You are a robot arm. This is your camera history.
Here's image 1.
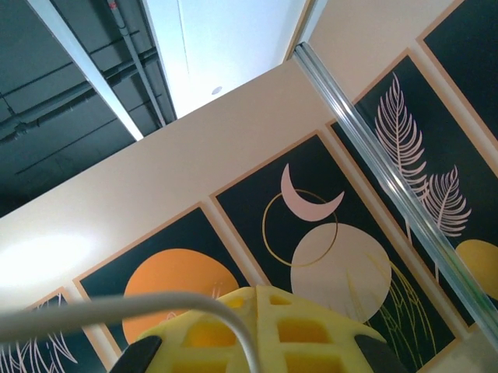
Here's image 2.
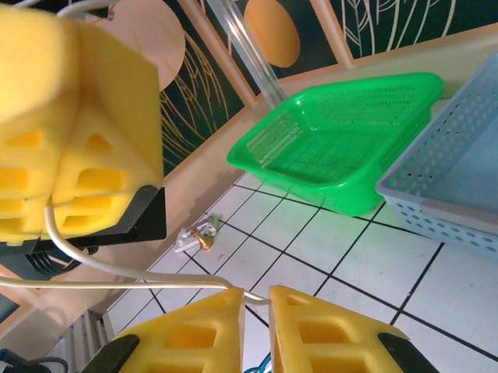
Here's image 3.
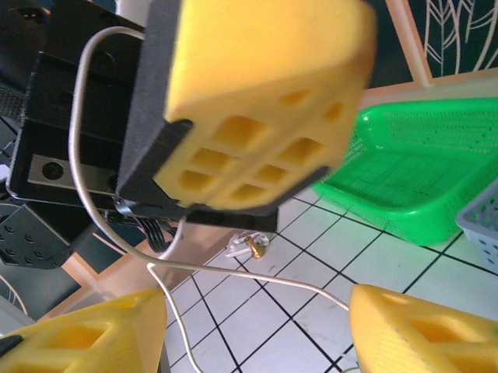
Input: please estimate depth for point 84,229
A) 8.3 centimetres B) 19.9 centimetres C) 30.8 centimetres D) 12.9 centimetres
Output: B
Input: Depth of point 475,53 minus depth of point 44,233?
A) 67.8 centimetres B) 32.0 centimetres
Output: B
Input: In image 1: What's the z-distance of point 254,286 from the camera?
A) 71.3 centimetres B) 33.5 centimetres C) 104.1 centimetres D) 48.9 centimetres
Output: A
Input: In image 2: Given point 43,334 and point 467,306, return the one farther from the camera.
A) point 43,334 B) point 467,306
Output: A
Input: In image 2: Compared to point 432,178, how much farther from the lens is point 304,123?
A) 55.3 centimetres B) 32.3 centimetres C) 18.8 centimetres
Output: B
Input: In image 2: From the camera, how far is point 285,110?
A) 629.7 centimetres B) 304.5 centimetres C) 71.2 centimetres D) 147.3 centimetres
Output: C
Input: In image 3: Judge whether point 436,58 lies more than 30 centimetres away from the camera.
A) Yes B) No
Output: A
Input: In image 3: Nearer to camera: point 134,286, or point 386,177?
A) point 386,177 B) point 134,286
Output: A
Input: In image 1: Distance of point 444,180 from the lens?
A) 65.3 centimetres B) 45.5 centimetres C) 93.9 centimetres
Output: A
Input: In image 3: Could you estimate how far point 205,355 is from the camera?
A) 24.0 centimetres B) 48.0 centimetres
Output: B
